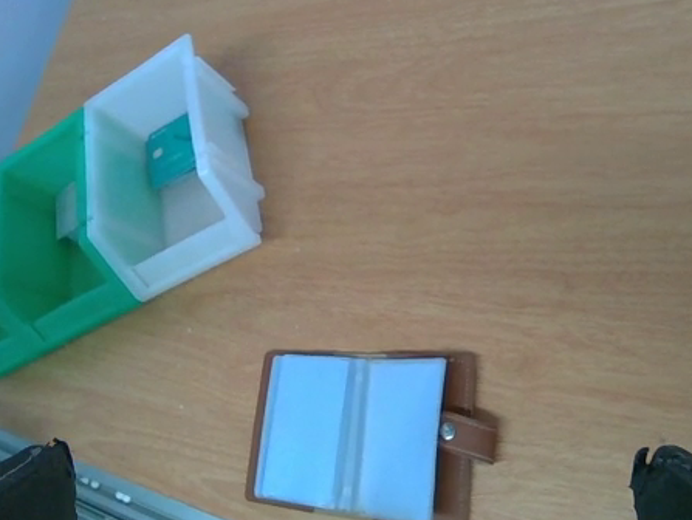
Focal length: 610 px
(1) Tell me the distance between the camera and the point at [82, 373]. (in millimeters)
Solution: approximately 539 millimetres
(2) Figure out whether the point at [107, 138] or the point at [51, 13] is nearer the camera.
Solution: the point at [107, 138]
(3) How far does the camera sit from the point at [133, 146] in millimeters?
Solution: approximately 550 millimetres
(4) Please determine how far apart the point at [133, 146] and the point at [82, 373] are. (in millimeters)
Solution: approximately 209 millimetres
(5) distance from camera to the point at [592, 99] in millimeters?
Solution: approximately 388 millimetres
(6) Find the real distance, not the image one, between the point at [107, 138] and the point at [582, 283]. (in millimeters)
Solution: approximately 400 millimetres
